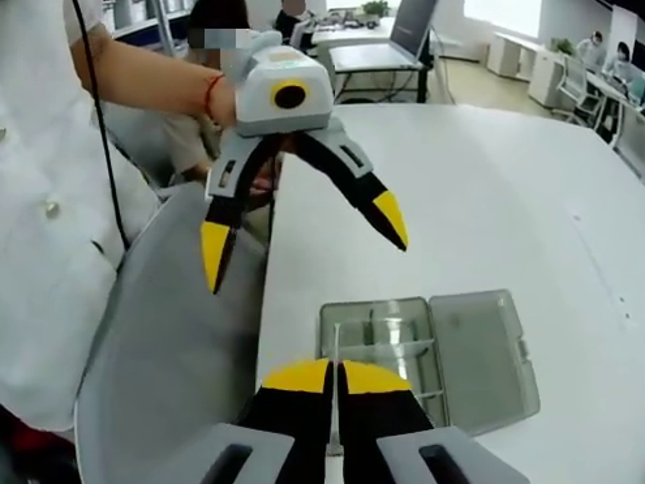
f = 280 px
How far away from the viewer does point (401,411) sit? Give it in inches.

~2.7 in

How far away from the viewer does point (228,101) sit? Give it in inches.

~8.9 in

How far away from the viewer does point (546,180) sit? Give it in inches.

~17.8 in

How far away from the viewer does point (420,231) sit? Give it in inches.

~15.8 in

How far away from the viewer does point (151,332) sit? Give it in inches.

~9.2 in

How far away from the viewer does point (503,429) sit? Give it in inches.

~8.1 in

